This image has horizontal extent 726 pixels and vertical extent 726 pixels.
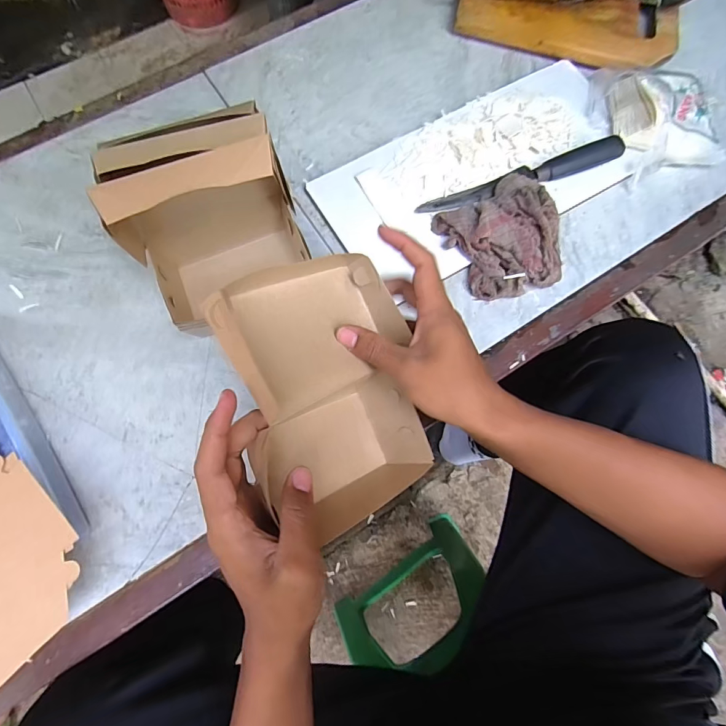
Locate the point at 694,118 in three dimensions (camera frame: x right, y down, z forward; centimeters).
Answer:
(38.5, -28.5, 50.8)

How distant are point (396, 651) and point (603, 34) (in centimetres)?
116.6

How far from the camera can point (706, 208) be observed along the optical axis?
531mm

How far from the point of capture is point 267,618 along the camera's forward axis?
0.245m

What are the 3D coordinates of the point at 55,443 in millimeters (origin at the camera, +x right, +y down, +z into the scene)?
(-310, 82, 398)

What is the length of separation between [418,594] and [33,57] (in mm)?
1970

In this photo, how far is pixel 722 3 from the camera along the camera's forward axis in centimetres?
61.8

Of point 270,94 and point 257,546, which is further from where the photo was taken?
point 270,94

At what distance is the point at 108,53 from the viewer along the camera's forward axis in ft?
4.235

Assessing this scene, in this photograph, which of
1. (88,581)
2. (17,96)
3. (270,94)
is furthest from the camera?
(17,96)

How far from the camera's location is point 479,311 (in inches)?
18.46

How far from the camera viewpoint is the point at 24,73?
1250 mm

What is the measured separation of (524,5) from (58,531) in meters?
0.799

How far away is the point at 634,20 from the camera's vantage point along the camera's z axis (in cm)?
57.4

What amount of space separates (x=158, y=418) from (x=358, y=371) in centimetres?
22.7

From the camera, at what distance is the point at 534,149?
51.7 cm

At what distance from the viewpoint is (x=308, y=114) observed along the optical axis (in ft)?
1.719

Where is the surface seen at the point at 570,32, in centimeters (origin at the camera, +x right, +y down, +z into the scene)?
(26.8, -43.1, 56.2)

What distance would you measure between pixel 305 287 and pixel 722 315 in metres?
1.398

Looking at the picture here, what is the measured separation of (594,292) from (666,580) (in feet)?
0.968

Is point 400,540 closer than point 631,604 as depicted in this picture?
No

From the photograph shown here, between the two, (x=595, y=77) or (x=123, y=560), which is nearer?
(x=123, y=560)

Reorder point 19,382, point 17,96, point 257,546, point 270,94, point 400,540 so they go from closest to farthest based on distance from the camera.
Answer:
point 257,546
point 19,382
point 270,94
point 400,540
point 17,96
